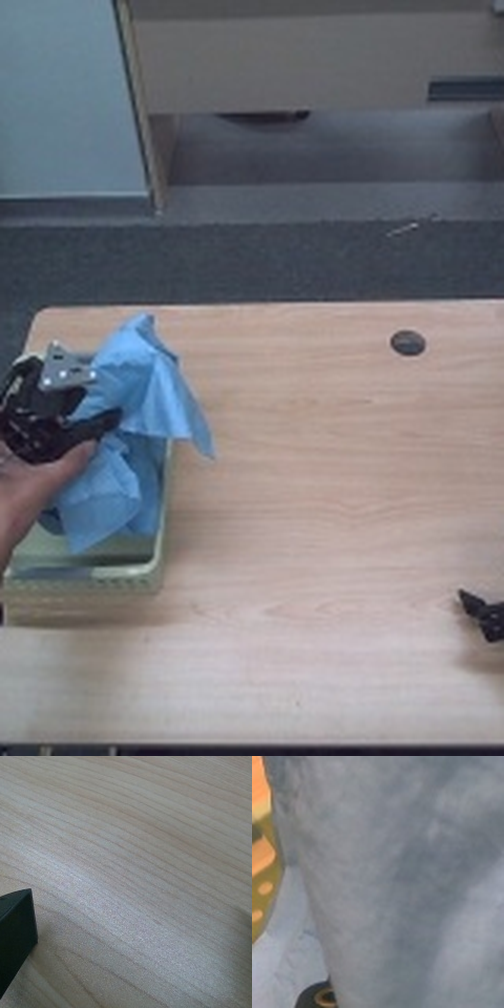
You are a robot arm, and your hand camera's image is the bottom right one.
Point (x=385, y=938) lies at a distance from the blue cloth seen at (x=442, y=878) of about 11 millimetres.
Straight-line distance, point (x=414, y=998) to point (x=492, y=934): 14 millimetres.
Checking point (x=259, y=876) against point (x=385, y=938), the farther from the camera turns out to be point (x=259, y=876).
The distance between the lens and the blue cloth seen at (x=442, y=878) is 61 millimetres.
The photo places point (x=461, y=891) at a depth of 63 millimetres.
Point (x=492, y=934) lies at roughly 64 millimetres from the camera.
